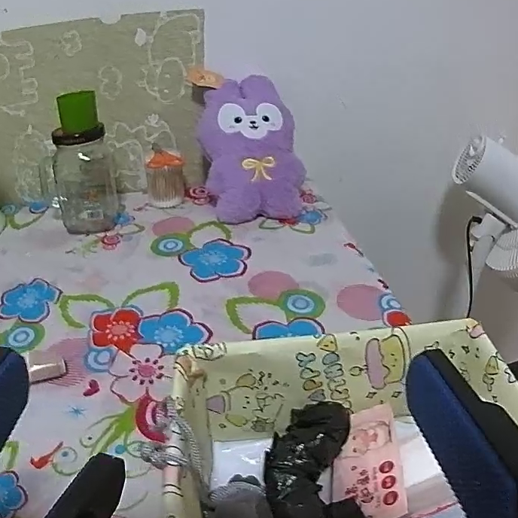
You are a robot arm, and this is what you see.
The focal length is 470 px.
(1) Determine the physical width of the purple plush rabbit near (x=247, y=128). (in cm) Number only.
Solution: 11.9
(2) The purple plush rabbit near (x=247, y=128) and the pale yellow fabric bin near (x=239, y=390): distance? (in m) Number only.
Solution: 0.423
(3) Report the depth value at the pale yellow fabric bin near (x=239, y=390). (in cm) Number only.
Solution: 27.5
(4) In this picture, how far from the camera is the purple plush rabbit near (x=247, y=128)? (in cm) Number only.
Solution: 62.7
